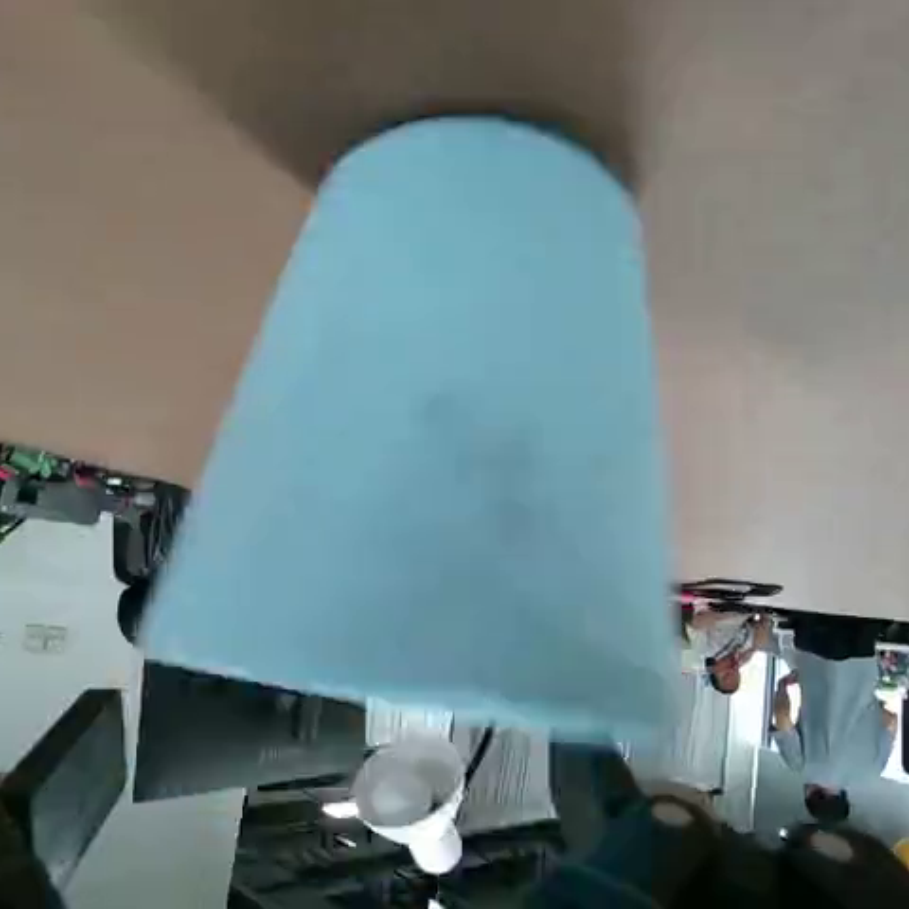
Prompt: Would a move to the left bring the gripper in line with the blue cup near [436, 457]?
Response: No

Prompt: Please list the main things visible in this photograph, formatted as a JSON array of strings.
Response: ["light blue tapered object", "beige surface", "white lamp-like object", "dark screens", "people in the background", "dark gripper parts"]

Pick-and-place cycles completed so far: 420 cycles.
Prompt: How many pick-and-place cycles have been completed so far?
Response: A total of 420 cycles have been completed so far.

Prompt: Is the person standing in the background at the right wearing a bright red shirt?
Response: No, the shirt is grey.

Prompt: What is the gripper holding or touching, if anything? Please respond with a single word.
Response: Cup

